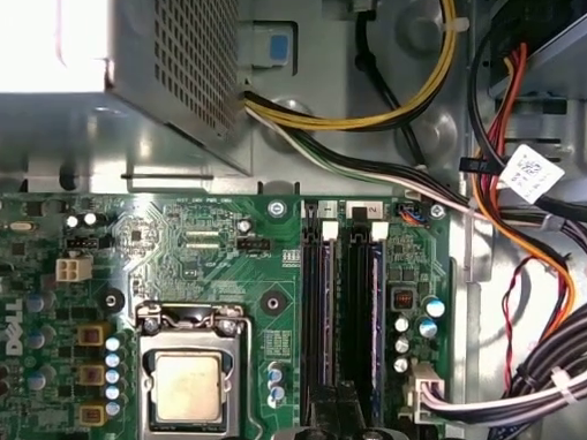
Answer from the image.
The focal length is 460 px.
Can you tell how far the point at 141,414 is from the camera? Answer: I'd say 20.6 cm.
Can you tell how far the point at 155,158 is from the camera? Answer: I'd say 15.7 cm.
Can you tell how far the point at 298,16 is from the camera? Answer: I'd say 21.9 cm.
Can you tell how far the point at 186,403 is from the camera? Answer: I'd say 20.5 cm.
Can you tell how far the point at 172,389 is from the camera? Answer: I'd say 20.5 cm.
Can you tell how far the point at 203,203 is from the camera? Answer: I'd say 21.2 cm.
